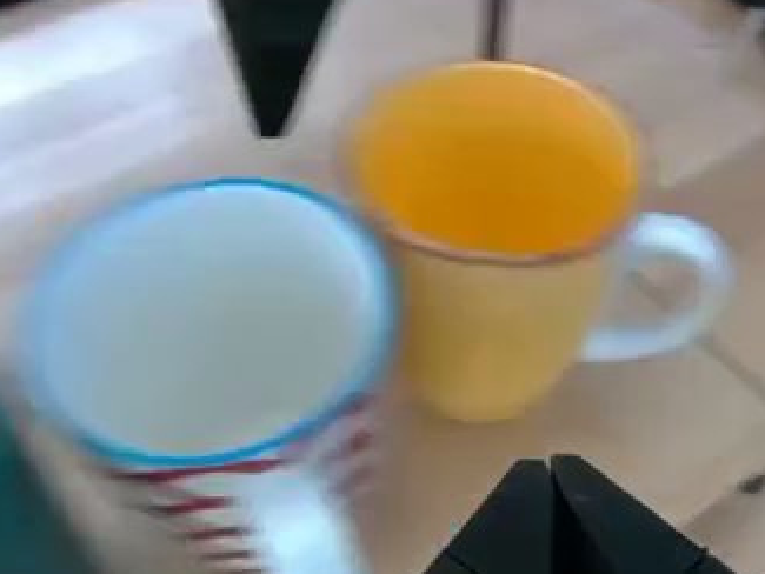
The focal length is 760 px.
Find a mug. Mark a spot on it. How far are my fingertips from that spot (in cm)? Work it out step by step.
Where the fingertips would meet: pixel (526, 493), depth ≈ 11.0 cm
Mug: pixel (158, 297), depth ≈ 19.2 cm
Forward = object depth - fingertip depth = 19.2 - 11.0 = 8.2 cm
Right of the fingertips ≈ -8.5 cm
Down from the fingertips ≈ -3.5 cm
Distance = sqrt(forward^2 + right^2 + down^2) = sqrt(8.2^2 + (-8.5)^2 + (-3.5)^2) = 12.3 cm
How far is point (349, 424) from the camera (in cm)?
18.5
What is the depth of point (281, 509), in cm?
17.7
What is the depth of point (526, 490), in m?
0.09
